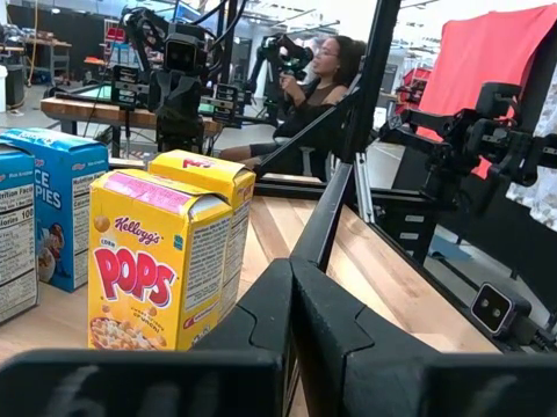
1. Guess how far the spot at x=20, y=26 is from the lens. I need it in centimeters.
Along the camera's viewing axis, the spot at x=20, y=26 is 414.4 cm out.
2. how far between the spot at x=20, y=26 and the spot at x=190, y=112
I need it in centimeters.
The direct distance between the spot at x=20, y=26 and the spot at x=190, y=112 works out to 497.6 cm.
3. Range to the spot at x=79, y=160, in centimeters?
Measured from the camera, the spot at x=79, y=160 is 27.9 cm away.
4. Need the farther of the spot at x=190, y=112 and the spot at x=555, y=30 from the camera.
Given the spot at x=190, y=112 and the spot at x=555, y=30, the farther one from the lens is the spot at x=555, y=30.
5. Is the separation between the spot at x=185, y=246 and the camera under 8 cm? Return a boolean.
False
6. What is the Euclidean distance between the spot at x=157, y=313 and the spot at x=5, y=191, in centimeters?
distance from the spot at x=157, y=313 to the spot at x=5, y=191 is roughly 13.0 cm
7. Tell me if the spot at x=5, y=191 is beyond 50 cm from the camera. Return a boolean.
False
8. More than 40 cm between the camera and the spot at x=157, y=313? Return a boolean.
False
